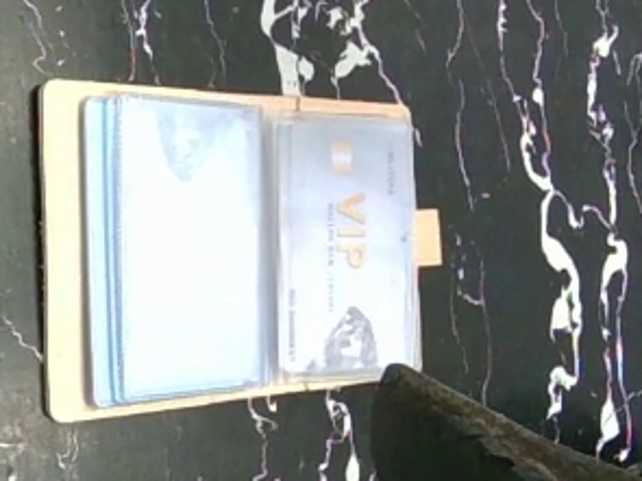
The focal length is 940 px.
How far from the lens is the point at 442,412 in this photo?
12.5 cm

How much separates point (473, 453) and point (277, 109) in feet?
0.76

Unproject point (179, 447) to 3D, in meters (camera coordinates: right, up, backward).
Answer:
(-0.047, -0.068, -0.308)

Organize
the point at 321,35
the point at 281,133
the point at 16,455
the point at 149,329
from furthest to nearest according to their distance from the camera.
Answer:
the point at 321,35
the point at 281,133
the point at 149,329
the point at 16,455

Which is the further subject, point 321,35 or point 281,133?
point 321,35

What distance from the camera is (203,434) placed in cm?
31.5

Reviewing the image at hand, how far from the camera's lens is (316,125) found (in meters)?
0.34

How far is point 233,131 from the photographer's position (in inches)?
12.30

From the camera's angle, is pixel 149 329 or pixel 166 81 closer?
pixel 149 329

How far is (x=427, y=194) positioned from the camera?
39.4 cm

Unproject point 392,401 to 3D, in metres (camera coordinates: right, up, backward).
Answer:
(0.010, -0.023, -0.142)

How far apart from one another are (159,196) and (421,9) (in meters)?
0.15

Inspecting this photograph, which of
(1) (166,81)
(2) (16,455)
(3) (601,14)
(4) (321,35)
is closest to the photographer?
(2) (16,455)

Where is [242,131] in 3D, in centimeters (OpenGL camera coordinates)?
(-2.6, 3.6, -31.4)

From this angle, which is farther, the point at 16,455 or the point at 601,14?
the point at 601,14

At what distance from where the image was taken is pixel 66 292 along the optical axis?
0.904ft

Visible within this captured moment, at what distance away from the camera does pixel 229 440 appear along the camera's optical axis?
32.2cm

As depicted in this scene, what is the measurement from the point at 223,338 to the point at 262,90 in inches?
3.55

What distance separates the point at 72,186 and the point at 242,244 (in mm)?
64

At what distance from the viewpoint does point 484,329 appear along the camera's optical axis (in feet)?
1.36

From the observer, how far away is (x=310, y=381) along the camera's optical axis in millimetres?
339

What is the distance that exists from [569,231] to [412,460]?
1.112ft

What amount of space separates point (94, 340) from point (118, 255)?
0.03 m
